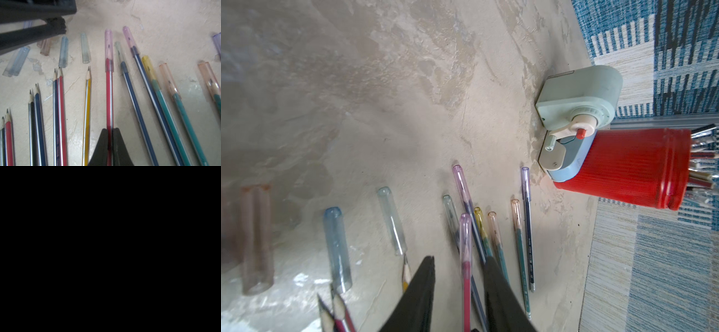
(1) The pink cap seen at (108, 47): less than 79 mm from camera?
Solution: Nope.
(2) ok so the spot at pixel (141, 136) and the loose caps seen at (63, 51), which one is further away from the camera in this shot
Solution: That would be the loose caps seen at (63, 51).
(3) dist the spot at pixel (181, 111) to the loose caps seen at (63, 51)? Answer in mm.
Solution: Roughly 181 mm in a straight line.
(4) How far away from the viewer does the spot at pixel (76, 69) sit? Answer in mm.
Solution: Approximately 145 mm.
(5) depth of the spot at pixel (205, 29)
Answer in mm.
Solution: Its depth is about 135 mm.
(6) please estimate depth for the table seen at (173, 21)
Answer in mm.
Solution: Roughly 142 mm.
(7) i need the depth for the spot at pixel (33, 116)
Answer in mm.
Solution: Estimated at 133 mm.
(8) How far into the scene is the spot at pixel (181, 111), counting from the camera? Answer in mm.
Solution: Roughly 113 mm.
